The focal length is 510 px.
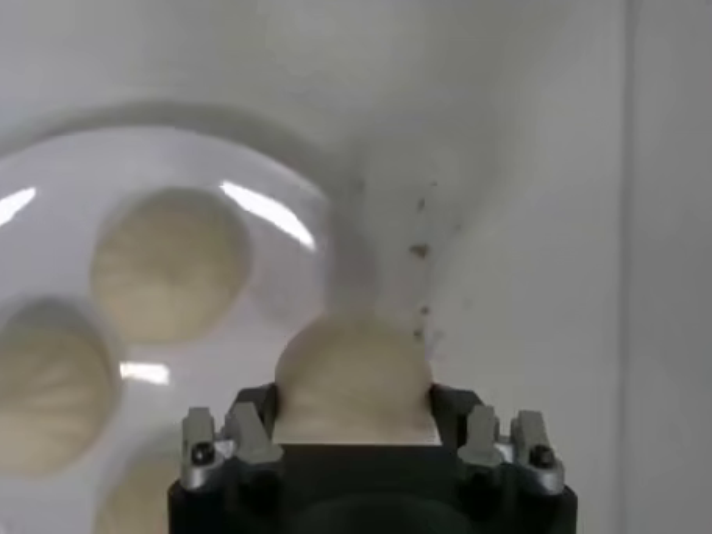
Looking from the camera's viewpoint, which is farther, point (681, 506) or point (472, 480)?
point (681, 506)

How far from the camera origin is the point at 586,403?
0.376m

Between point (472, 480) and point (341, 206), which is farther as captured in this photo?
point (341, 206)

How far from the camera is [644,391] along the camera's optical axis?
0.387 metres

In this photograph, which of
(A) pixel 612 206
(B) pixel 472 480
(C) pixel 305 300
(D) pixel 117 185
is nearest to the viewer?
(B) pixel 472 480

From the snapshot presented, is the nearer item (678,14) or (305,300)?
(305,300)

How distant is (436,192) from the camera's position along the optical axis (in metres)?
0.380

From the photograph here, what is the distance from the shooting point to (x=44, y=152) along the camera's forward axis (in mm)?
309

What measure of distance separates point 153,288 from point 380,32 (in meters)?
0.239

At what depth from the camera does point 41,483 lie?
313 mm

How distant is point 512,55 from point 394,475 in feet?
1.139

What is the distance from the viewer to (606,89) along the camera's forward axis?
40.1 cm

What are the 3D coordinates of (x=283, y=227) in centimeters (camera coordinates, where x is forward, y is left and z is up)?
(34.7, 5.0, 2.7)

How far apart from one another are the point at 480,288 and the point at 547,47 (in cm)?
19.2

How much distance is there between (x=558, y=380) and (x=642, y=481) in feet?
0.324

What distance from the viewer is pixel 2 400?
306mm

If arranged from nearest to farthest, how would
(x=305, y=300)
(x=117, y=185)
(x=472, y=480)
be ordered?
(x=472, y=480) → (x=117, y=185) → (x=305, y=300)

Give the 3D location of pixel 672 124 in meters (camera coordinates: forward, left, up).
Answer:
(0.400, -0.240, 0.108)

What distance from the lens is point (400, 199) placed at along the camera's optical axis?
1.224 ft

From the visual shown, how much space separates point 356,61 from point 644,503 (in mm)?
386

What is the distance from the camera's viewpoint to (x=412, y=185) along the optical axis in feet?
1.232

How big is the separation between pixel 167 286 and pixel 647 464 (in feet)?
1.217

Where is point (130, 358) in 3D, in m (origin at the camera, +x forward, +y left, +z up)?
(0.326, 0.148, -0.060)
